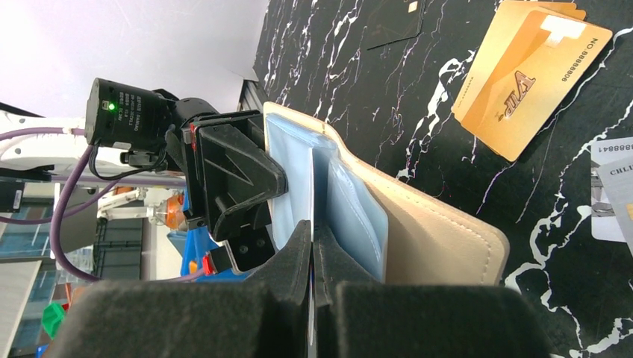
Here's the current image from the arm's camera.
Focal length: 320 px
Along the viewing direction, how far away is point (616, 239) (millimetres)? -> 167 millimeters
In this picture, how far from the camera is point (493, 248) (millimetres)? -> 80 millimeters
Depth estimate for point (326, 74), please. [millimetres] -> 458 millimeters
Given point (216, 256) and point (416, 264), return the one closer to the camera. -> point (416, 264)
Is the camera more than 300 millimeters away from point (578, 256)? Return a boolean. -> false
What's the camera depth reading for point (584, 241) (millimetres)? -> 182 millimeters
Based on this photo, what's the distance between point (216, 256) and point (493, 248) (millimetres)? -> 272 millimeters
